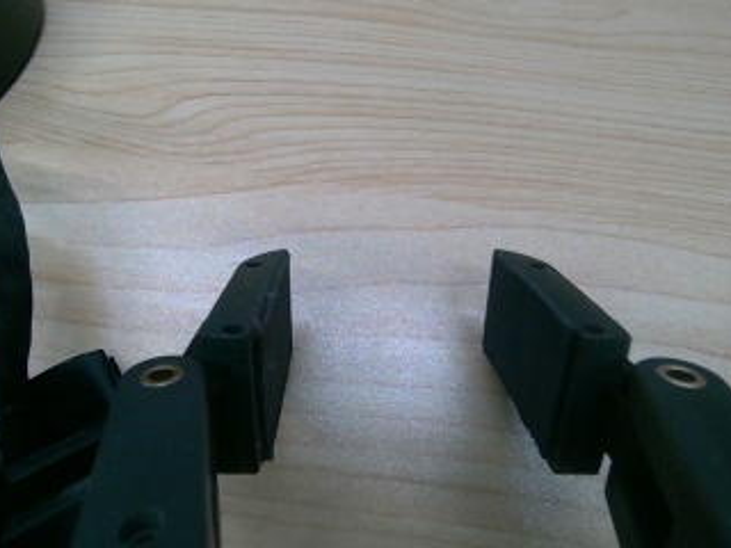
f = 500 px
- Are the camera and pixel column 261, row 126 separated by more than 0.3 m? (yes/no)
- No.
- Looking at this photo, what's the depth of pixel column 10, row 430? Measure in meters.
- About 0.075 m.
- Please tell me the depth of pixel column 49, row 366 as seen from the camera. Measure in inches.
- About 4.2 in.
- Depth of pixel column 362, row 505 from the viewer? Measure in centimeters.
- About 9.6 cm.
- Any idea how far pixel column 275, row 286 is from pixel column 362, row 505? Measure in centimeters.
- About 4.7 cm.
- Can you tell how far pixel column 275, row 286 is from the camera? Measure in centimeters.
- About 8.4 cm.
